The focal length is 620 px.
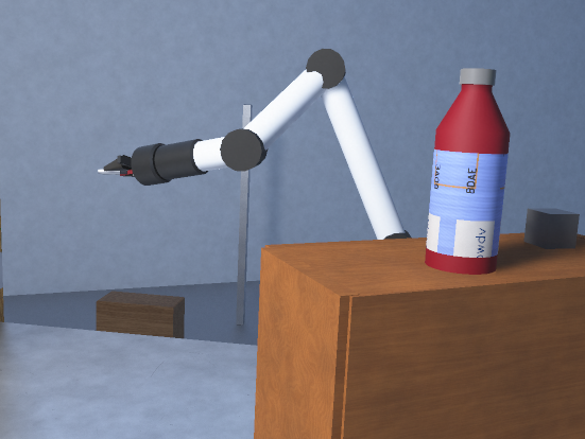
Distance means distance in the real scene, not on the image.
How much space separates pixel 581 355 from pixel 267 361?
0.947ft

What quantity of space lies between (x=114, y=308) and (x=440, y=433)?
2399mm

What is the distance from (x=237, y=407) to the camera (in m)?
0.828

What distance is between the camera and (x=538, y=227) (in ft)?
2.195

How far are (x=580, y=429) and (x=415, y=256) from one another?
223 millimetres

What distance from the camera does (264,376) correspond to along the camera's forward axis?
599 mm

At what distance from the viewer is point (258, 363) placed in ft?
2.016

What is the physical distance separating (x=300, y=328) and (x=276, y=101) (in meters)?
0.421

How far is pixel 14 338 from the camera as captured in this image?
1031mm

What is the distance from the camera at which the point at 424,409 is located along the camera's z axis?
50.0 cm

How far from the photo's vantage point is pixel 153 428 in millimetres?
765

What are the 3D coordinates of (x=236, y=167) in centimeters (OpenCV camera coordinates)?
(-7.4, -6.9, 81.9)

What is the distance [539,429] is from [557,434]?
25 mm

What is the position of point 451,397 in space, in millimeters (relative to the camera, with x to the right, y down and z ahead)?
(131, 146, 509)

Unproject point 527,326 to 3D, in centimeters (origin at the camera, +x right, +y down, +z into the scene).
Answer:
(20.0, 9.1, 53.0)

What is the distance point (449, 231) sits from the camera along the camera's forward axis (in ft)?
1.756

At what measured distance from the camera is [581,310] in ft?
1.815
